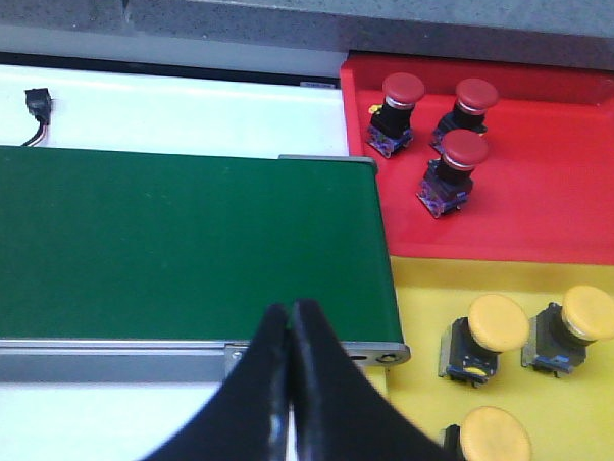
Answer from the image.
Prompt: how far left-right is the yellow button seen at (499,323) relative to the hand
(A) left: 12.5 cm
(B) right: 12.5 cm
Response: B

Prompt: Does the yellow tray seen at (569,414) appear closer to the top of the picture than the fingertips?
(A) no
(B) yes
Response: A

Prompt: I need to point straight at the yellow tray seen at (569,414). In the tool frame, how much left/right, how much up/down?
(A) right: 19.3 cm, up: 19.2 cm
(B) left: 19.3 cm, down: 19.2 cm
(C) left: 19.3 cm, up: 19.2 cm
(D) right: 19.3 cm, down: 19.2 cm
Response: D

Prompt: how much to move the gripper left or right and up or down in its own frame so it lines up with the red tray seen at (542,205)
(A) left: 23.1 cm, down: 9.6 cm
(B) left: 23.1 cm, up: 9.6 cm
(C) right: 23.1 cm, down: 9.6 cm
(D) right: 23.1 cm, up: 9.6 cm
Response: C

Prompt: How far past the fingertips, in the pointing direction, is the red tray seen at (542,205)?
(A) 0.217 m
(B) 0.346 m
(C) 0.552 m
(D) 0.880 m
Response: B

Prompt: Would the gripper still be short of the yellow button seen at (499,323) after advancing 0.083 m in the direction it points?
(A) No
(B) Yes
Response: B

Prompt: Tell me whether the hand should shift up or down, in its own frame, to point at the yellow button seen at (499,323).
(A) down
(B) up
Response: A

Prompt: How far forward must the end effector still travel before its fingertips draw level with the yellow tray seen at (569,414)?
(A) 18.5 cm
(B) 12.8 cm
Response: A

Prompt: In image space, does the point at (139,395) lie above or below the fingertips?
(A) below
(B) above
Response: A

